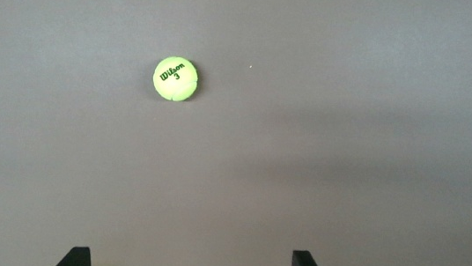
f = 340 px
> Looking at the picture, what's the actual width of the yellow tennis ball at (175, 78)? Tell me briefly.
About 0.067 m across.
